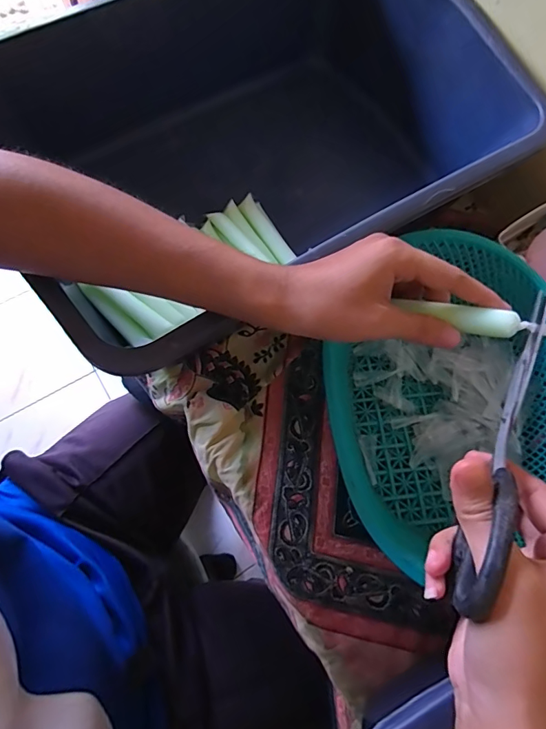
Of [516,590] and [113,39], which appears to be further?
[113,39]

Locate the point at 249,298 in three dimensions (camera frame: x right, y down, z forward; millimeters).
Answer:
(-15, -43, 287)

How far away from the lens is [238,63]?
1.793 feet

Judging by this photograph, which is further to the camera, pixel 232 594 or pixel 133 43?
pixel 232 594

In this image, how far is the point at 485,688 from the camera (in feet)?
0.667

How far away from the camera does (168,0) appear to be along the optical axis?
457 mm

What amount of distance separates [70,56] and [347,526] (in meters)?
0.549

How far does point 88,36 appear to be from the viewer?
0.438 m

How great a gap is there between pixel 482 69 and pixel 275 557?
0.533 m

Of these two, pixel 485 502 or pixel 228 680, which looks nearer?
pixel 485 502

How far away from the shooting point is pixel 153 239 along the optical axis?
0.279 meters

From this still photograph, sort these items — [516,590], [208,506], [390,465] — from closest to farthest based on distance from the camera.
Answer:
[516,590]
[390,465]
[208,506]

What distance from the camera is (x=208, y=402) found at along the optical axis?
44.8 centimetres

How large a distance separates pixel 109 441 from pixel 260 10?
547 mm

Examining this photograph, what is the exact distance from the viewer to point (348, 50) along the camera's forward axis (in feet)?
1.772

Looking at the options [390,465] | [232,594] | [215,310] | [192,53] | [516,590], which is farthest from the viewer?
[232,594]

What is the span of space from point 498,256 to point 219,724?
0.554 metres

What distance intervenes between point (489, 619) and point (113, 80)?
586 millimetres

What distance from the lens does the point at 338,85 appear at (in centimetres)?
56.2

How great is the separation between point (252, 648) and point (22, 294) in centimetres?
109.8

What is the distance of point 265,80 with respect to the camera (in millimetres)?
572

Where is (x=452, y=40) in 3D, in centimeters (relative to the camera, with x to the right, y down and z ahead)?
(19.2, -34.7, 47.8)

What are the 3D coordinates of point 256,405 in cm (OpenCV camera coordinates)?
(-1.8, 4.2, 46.1)
